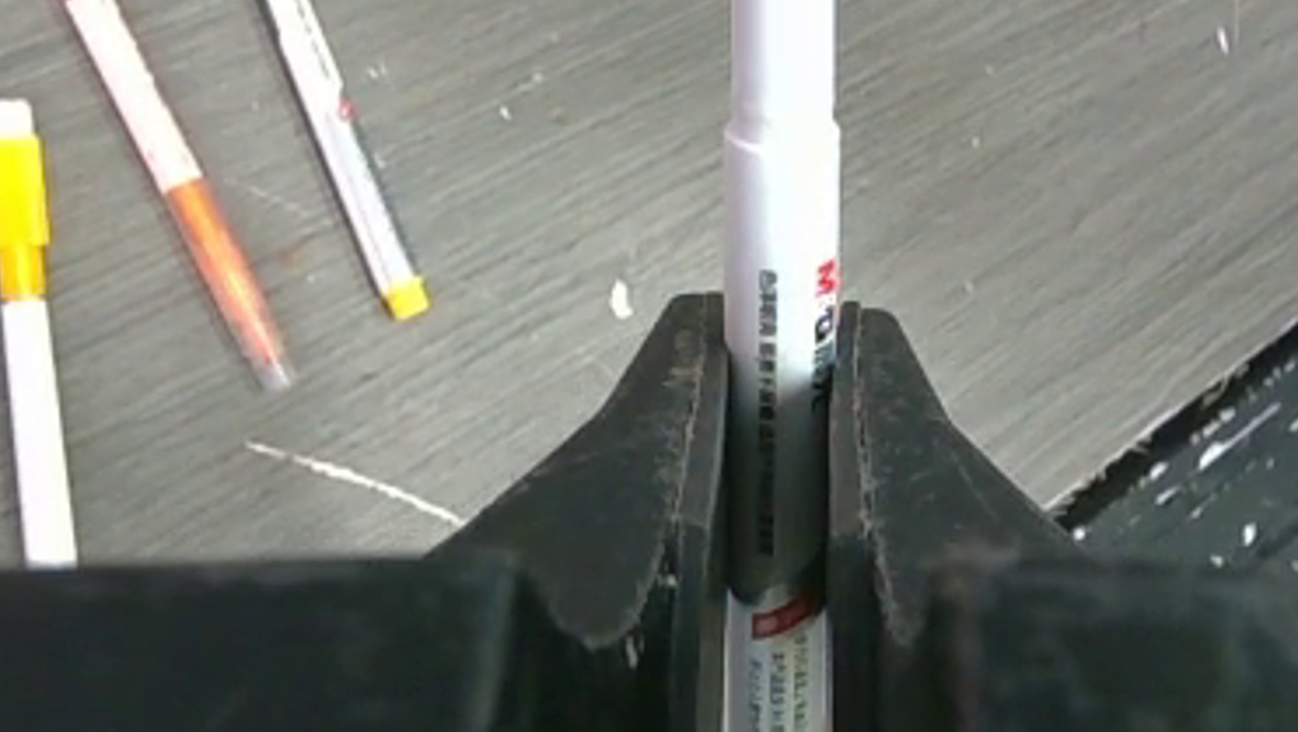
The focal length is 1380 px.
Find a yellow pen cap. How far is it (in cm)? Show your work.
Location: (5, 148)
Endpoints: (3, 104), (19, 300)
Size in the image = √((19 − 3)² + (300 − 104)²) = 197 px
Actual size ≈ 4.2 cm
Depth = focal length × actual size / size in the image = 1380 × 4.2 / 197 = 29.4 cm
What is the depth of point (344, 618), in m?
0.034
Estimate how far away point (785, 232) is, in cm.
11.6
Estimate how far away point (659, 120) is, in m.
0.374
